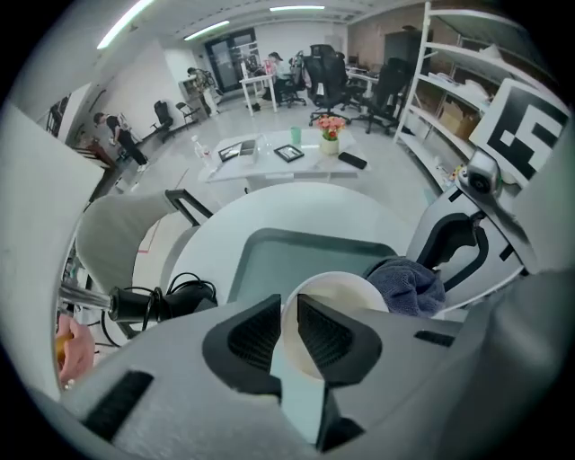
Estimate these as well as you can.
> Which one's further back, the point at <252, 207> or the point at <402, 161>?
the point at <402, 161>
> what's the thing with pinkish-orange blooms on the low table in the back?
it's a small pot of flowers.
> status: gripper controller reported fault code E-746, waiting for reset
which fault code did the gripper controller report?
E-746
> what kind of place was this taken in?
it looks like an indoor office or lab space with desks, chairs and shelves.
> Tell me the distance between the camera and the white mug seen at <355, 293>. Roughly is fine.
approximately 11 centimetres
> in the picture how much farther away the point at <205, 231> is than the point at <244, 286>
Roughly is fine.
approximately 5 centimetres
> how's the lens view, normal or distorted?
distorted, wide fisheye with dark corners
